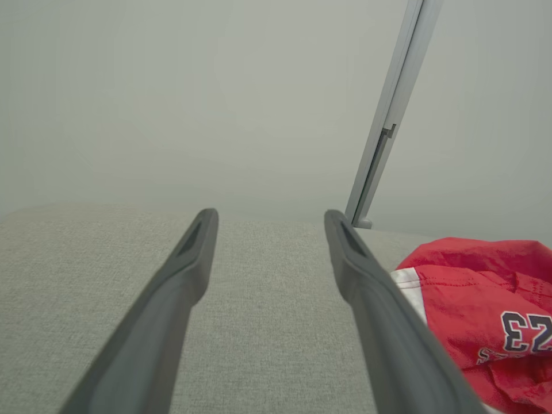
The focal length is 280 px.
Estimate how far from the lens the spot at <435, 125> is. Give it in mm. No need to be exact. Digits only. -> 662
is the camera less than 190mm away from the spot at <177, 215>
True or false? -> False.
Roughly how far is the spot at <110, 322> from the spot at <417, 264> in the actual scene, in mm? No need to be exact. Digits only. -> 284
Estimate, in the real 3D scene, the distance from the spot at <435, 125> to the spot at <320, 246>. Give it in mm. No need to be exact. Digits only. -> 490
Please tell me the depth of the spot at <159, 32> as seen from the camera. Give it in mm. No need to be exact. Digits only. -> 561
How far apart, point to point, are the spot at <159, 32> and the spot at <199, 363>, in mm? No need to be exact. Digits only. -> 617
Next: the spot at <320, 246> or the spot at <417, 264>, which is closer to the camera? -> spot at <417, 264>
